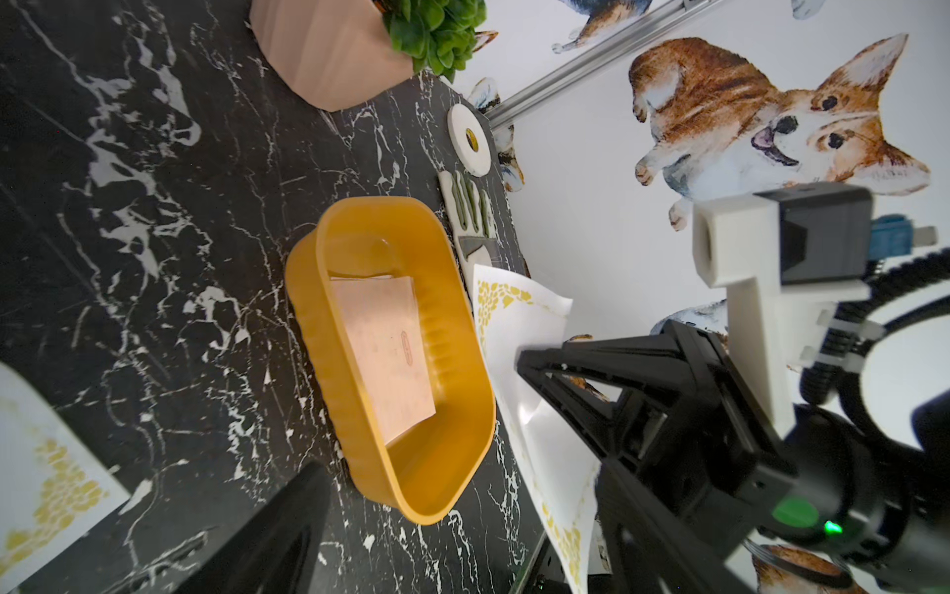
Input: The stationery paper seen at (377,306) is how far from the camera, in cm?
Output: 30.2 cm
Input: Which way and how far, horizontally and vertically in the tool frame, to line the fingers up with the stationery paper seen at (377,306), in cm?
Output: 7.9 cm to the left, 6.0 cm down
